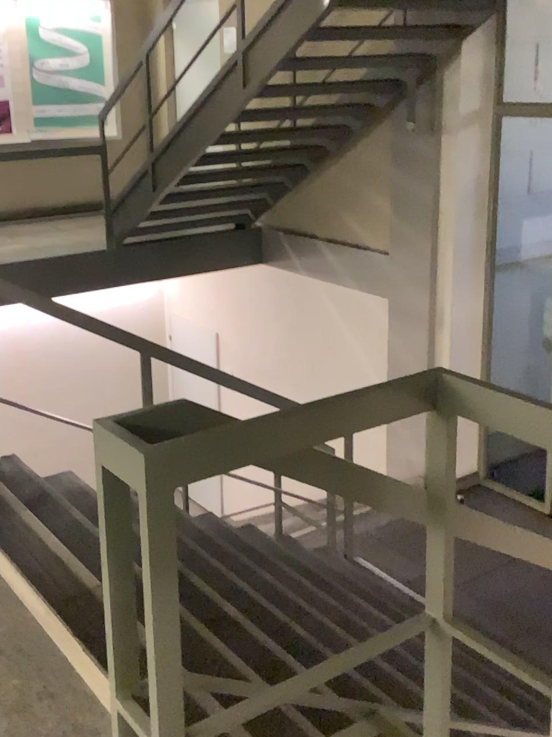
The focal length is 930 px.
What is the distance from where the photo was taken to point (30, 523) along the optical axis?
11.8 feet

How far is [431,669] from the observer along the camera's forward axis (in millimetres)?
2026

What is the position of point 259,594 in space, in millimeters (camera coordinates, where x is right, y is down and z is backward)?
(-70, 941, -3997)

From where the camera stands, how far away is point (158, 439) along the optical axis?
1.73m

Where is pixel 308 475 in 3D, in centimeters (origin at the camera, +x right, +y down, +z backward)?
(6, 20, -182)

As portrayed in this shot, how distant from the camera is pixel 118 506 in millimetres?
1762

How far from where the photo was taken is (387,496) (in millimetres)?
2104

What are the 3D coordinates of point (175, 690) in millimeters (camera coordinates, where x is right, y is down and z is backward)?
(-184, 590, -1757)

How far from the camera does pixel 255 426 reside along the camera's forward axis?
1741mm

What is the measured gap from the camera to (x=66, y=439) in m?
4.61

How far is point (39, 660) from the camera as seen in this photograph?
2518mm

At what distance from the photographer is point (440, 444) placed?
199 centimetres
